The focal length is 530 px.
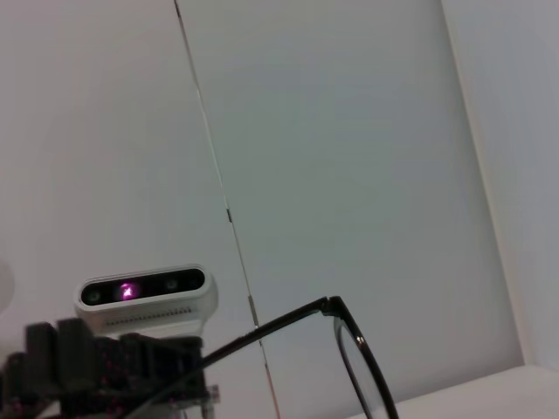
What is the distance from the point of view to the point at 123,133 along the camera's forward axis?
722mm

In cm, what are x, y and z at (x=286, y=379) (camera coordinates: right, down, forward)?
(0.2, 23.9, 75.2)

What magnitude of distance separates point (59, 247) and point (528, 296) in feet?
2.076

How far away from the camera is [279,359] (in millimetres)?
751

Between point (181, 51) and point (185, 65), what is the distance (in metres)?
0.020

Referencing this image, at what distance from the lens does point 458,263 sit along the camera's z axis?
78.1 cm

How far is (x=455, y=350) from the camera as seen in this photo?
779 mm

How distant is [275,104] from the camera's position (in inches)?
29.54

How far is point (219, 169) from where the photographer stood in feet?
2.425

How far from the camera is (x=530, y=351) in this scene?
750 mm

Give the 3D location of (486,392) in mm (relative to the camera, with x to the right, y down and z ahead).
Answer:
(269, 243, 714)

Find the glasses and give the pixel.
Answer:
(349,349)

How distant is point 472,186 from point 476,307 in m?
0.178

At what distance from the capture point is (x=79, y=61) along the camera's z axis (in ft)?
2.348

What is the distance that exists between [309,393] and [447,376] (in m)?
0.204
